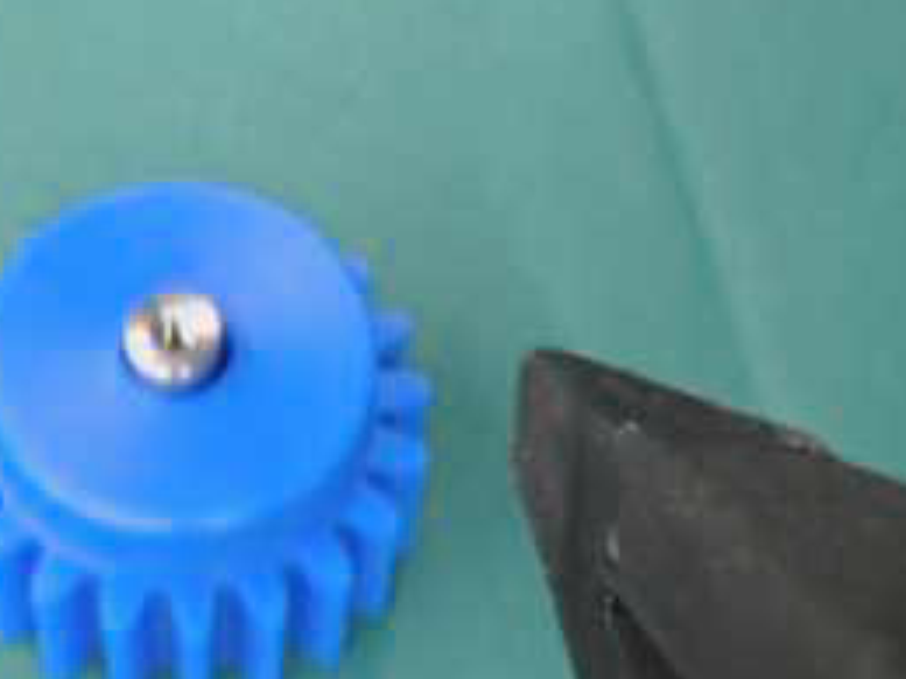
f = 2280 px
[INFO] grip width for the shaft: 0.5 inches
